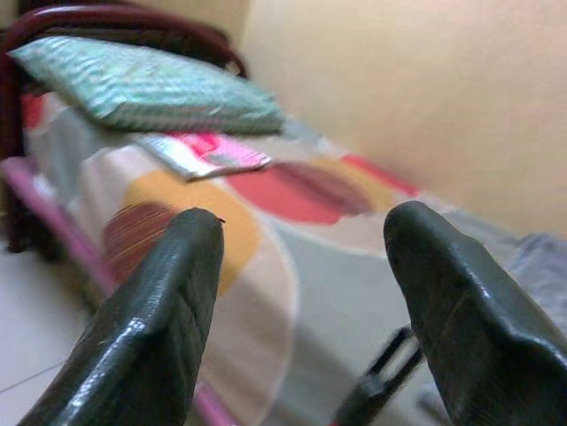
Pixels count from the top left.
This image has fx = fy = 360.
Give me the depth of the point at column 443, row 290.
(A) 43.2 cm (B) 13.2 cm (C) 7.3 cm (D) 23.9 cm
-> (C)
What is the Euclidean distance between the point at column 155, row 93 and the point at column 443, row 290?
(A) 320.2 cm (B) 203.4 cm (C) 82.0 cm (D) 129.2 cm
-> (C)
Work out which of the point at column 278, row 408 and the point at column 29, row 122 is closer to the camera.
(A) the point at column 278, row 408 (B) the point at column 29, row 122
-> (A)
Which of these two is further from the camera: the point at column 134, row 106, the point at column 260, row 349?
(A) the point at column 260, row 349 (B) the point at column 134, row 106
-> (B)
